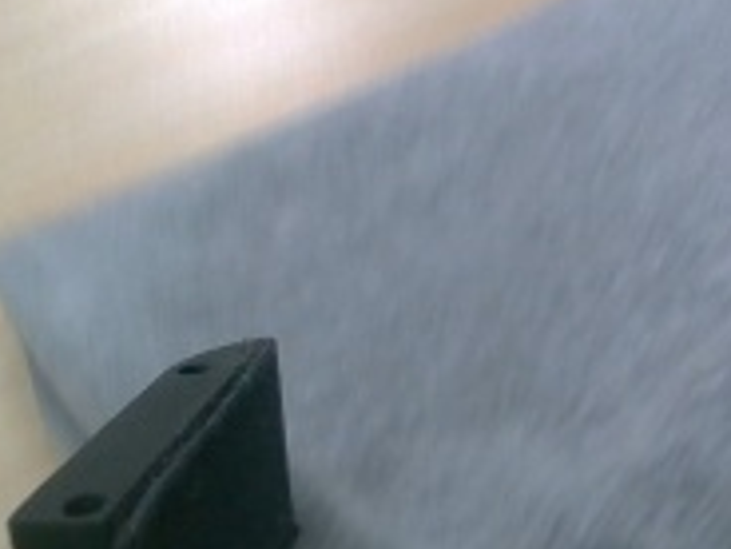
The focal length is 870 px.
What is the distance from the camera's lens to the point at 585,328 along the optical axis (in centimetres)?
13.1

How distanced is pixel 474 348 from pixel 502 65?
73 mm

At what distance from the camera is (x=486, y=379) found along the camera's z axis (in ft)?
0.409

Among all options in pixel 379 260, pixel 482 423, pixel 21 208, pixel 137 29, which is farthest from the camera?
pixel 137 29

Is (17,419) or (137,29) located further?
(137,29)

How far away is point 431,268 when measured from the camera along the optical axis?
0.142 meters

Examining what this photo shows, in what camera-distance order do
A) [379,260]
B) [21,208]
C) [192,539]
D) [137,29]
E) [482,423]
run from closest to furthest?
1. [192,539]
2. [482,423]
3. [379,260]
4. [21,208]
5. [137,29]

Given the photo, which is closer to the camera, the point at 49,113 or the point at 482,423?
the point at 482,423

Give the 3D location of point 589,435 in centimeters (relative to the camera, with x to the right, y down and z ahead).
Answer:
(3.1, 2.2, 11.5)

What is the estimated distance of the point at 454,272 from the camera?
141 mm

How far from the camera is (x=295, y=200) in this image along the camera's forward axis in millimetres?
155

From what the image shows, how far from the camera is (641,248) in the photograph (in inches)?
5.64

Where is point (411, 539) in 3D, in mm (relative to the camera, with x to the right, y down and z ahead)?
(6, 32, 105)

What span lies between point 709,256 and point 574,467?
2.02 inches

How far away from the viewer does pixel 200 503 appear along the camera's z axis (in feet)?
0.246

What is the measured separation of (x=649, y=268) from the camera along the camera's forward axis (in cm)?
13.9

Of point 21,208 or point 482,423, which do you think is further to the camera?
point 21,208

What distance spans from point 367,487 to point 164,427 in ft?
0.134

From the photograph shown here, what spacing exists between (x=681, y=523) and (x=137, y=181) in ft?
0.435

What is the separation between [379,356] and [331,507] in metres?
0.027

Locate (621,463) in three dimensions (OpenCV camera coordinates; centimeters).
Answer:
(3.4, 2.5, 11.0)

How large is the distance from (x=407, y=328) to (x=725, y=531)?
5.5cm

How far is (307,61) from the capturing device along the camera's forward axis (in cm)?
20.9
